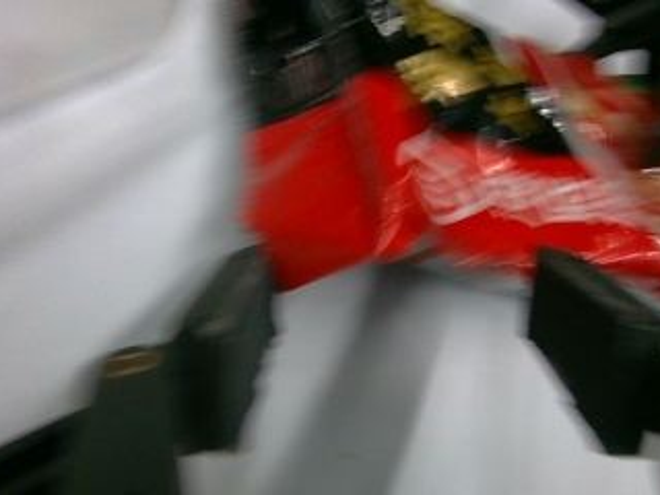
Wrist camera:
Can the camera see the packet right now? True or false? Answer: True.
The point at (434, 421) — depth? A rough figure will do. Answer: Around 5 inches.
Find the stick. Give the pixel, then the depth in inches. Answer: Not in the image.
